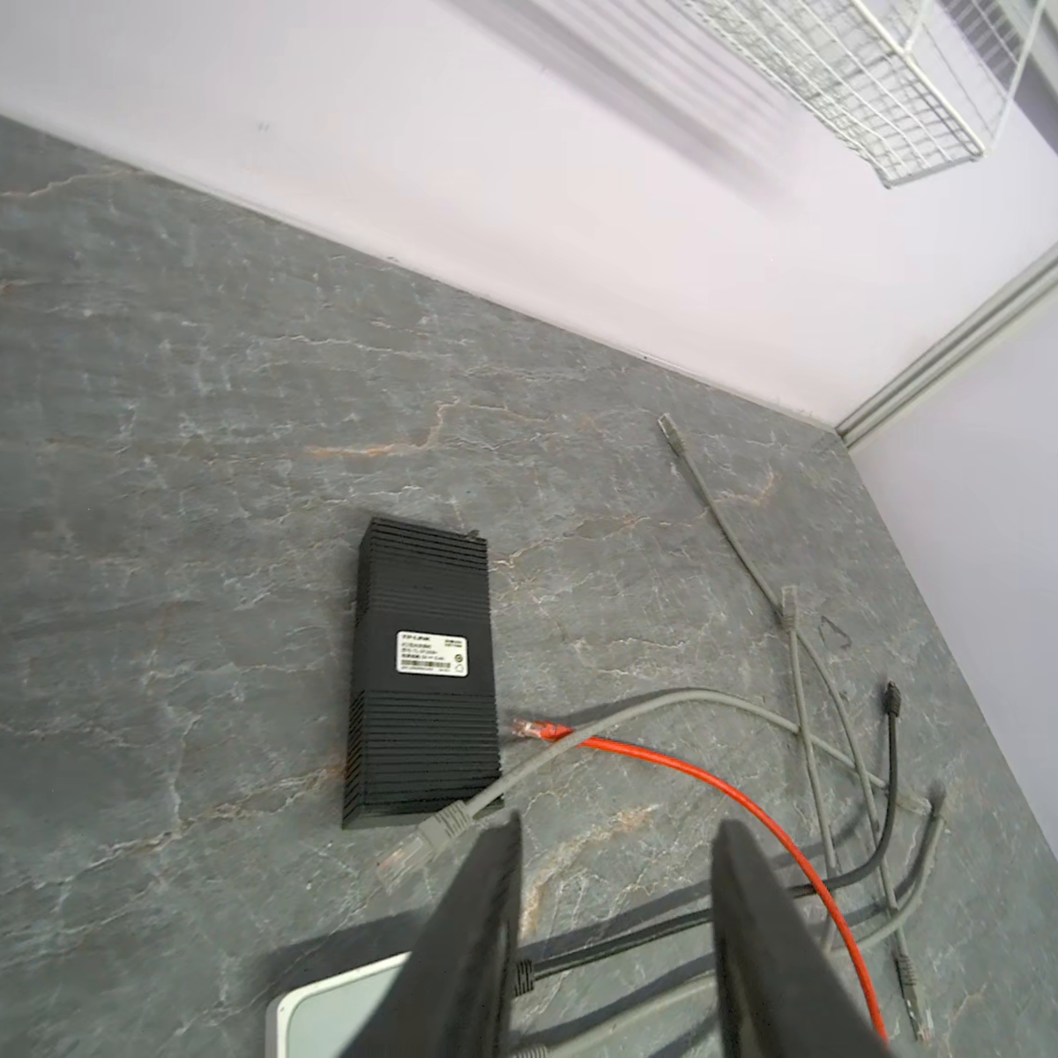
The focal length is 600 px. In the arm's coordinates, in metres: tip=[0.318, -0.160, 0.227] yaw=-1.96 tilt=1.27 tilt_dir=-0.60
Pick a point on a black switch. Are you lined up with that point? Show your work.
Black switch: pixel (421, 676)
Going straight down, the gripper lands at: (301, 1000)
Error right in the picture: about 0.016 m
Error up in the picture: about 0.119 m
Picture right, in the arm's axes = (cos(yaw), sin(yaw)) = (cos(-1.96), sin(-1.96)) = (-0.379, -0.925)
Picture up, in the arm's axes = (-sin(yaw), cos(yaw)) = (0.925, -0.379)
Move = error right * picture right + error up * picture up = 0.016 * (-0.379, -0.925) + 0.119 * (0.925, -0.379) = (0.104, -0.060) m
Target = tip + move = (0.318, -0.160) + (0.104, -0.060) = (0.422, -0.220) m
Distance to move = sqrt(0.104^2 + (-0.060)^2) = 0.120 m
Lined up (within 0.02 m)? 0.120 >= 0.02, so no
